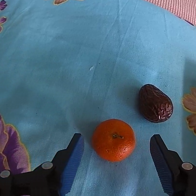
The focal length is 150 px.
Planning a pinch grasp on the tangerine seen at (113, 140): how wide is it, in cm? 3.8 cm
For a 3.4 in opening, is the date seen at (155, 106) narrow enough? yes
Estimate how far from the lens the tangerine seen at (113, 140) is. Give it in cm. 11.9 cm
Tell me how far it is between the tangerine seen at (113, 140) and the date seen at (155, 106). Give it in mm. 53 mm
